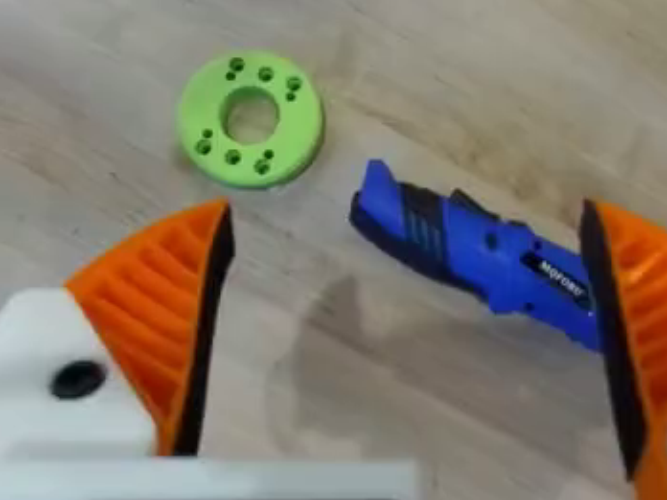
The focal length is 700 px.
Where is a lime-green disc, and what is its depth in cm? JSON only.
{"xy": [246, 75], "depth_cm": 44.1}
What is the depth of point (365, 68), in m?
0.469
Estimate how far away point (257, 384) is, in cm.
42.7
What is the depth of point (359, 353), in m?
0.435
